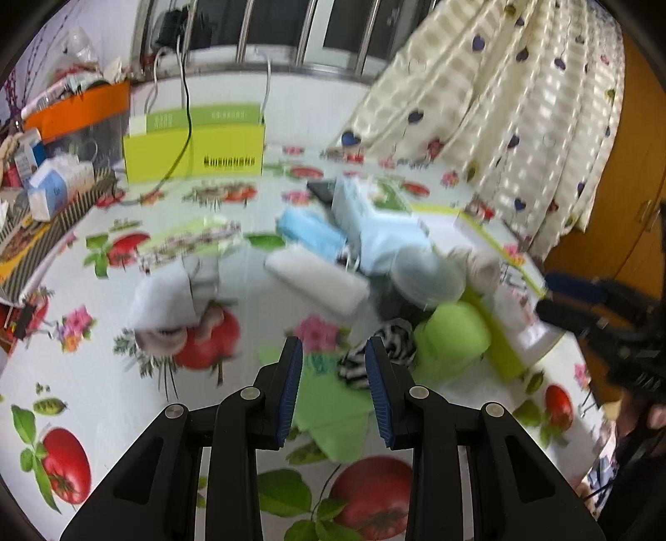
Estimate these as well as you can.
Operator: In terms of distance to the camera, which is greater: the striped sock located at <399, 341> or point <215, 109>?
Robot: Point <215, 109>.
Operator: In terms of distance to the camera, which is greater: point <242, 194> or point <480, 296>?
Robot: Point <242, 194>.
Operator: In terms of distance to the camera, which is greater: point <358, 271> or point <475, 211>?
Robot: Point <475, 211>.
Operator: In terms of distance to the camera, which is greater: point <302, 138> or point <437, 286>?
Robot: Point <302, 138>.
